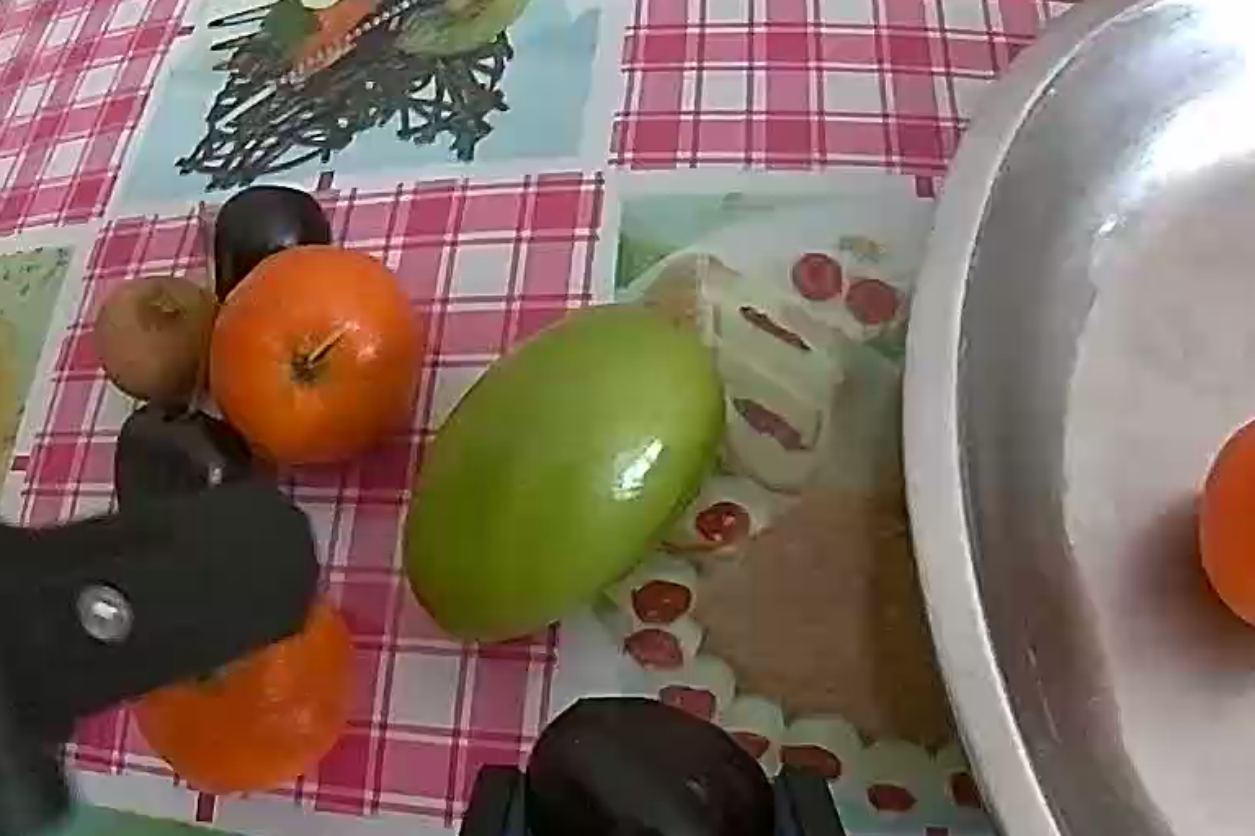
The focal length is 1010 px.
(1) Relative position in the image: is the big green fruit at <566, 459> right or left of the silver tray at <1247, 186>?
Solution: left
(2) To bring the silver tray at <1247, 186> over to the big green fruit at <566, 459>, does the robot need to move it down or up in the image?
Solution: down
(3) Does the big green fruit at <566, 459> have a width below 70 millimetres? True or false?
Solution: True
